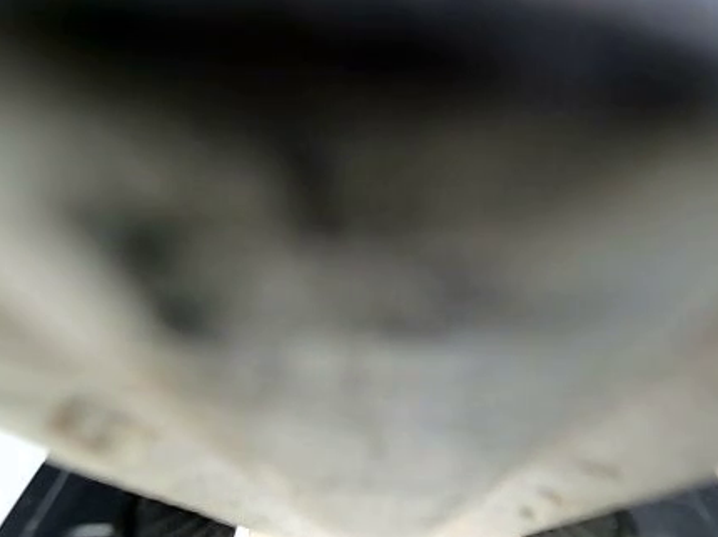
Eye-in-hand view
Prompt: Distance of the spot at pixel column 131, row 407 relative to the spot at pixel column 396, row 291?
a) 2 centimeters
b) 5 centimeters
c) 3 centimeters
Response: c

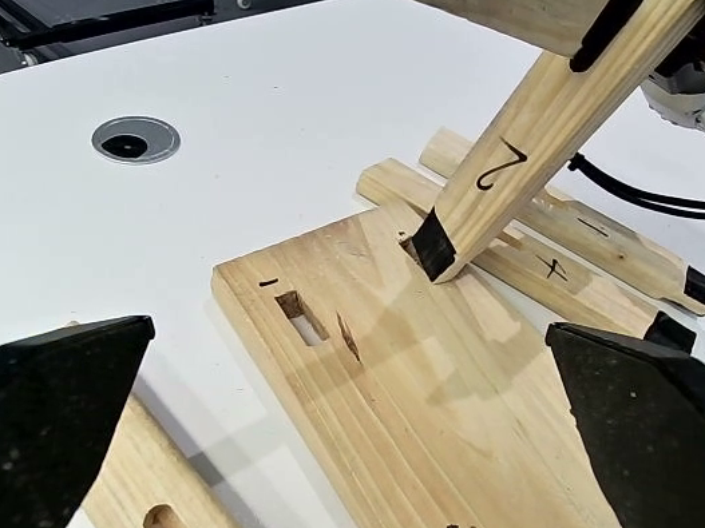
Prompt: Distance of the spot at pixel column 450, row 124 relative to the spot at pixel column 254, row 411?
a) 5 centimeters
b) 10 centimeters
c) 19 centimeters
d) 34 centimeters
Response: d

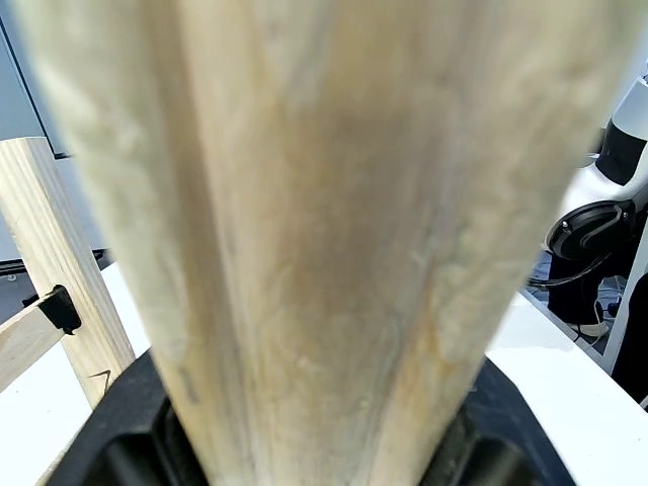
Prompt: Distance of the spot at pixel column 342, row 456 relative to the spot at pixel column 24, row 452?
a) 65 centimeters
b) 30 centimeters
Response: b

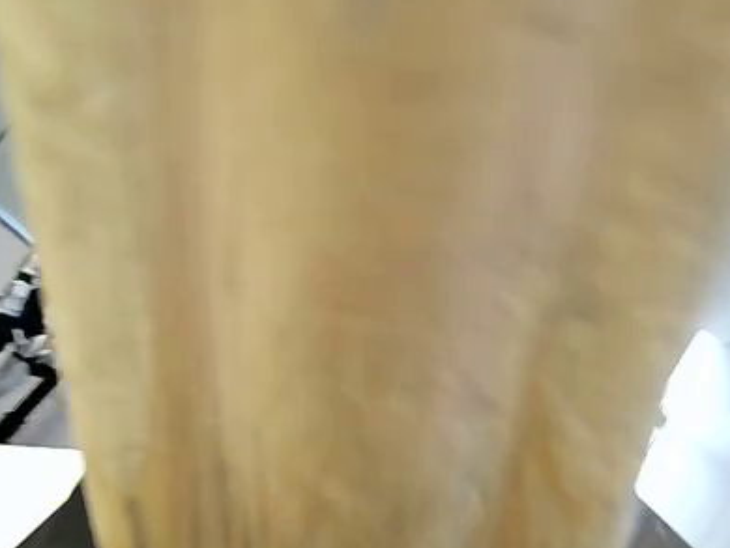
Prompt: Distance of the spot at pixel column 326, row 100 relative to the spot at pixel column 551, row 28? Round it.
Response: 2 centimeters

